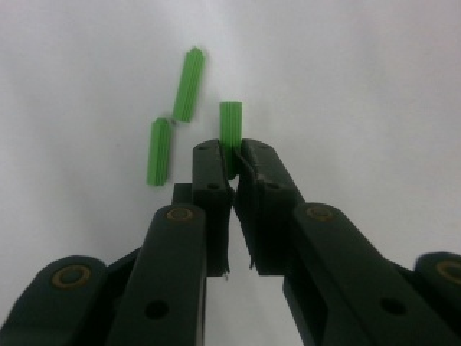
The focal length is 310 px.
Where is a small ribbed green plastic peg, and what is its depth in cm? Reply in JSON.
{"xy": [162, 131], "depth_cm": 11.8}
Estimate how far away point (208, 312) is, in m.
0.14
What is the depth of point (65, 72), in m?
0.12
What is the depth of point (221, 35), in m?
0.11
